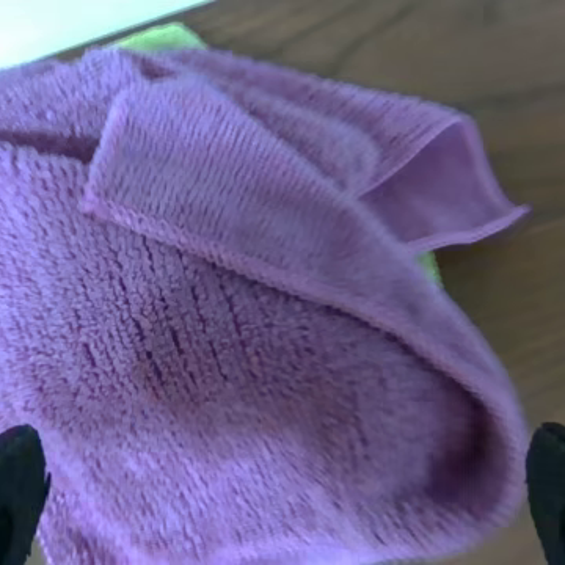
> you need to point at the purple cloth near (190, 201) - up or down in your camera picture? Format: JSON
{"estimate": "up"}
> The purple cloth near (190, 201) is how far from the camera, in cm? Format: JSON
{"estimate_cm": 13.4}
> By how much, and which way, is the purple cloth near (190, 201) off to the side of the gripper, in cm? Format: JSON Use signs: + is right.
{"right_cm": -2.3}
